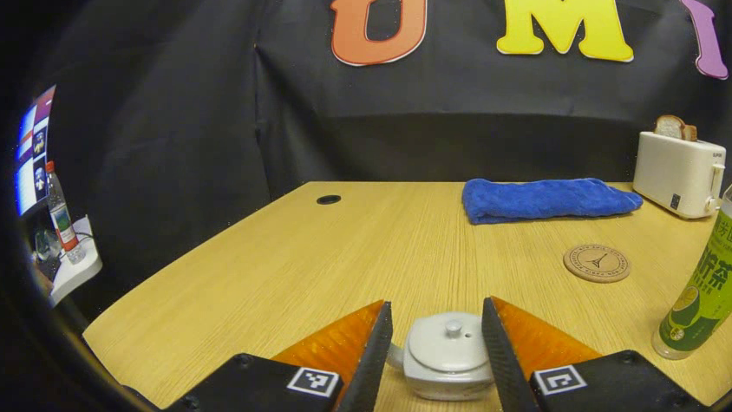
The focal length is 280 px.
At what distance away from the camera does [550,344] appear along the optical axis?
0.081 meters

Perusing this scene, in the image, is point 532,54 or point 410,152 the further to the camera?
point 410,152

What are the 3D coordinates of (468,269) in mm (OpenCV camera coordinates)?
(116, 86, 299)

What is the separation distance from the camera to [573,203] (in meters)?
0.366

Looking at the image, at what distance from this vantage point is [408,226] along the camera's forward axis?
440mm

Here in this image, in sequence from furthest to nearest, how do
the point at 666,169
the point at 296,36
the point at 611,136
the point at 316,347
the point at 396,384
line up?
the point at 296,36, the point at 611,136, the point at 666,169, the point at 396,384, the point at 316,347

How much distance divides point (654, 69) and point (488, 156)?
50.0 cm

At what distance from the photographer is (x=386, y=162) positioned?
0.690 meters

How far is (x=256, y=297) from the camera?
0.290 metres

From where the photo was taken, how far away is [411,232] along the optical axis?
421 millimetres

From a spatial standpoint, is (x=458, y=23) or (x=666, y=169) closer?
(x=666, y=169)

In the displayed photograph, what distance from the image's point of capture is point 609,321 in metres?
0.154

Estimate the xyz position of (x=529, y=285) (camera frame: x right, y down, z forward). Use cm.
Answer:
(16.5, 9.9, 24.3)

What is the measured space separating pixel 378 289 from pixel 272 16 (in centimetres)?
92.7

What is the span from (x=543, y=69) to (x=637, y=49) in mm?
266

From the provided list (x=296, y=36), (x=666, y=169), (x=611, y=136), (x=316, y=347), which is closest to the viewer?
(x=316, y=347)

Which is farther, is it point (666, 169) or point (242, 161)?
point (242, 161)

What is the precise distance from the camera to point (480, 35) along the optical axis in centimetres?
47.5

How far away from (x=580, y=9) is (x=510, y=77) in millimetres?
285

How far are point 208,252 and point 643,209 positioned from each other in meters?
0.768

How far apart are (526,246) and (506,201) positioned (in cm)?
12.9

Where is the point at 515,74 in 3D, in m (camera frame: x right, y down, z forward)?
(0.307, -0.328, 0.471)

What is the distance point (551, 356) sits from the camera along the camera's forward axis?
0.239 feet
